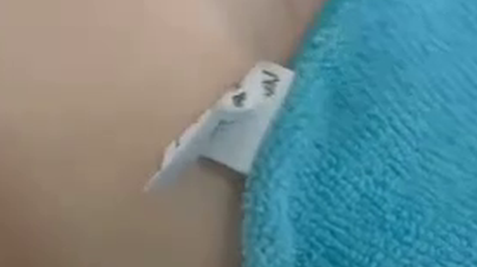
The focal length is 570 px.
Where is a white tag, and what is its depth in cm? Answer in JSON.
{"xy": [231, 122], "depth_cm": 10.4}
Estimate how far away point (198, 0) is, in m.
0.102
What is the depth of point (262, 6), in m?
0.104
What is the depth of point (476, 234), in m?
0.110
